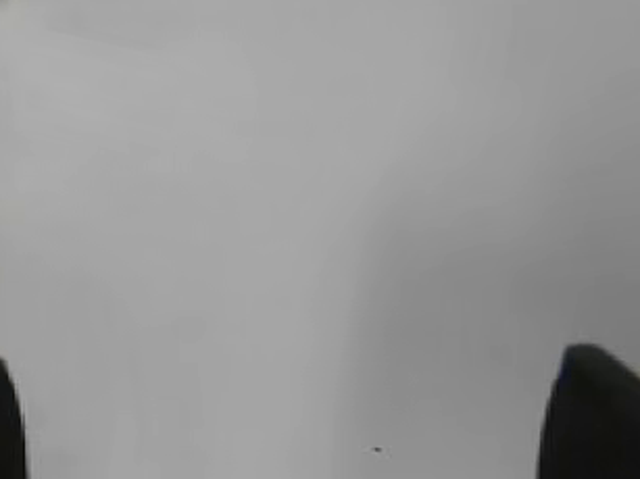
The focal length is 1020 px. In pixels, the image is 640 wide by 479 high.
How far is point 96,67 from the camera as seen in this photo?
1.084 feet

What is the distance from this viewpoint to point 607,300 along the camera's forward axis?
0.349 meters

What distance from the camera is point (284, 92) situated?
0.334m

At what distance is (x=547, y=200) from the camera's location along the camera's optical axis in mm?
344

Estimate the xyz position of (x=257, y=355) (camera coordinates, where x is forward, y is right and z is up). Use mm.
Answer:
(346, -21, -39)

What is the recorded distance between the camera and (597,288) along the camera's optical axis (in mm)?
349

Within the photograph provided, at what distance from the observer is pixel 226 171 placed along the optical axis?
33.7 cm

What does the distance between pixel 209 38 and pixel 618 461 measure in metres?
0.255

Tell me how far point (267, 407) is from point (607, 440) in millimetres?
255

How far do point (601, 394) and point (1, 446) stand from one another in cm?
6.5

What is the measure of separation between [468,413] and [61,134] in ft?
0.544

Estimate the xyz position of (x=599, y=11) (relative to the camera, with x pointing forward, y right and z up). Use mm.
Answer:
(336, 91, 74)

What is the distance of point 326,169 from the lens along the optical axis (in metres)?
0.339

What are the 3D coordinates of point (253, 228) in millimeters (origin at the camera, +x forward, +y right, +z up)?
(340, -22, 4)

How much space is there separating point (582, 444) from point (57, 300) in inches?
10.23

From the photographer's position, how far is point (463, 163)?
0.341m

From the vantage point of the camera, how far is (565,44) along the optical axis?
33.7cm

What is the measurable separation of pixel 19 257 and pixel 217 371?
7.6 centimetres
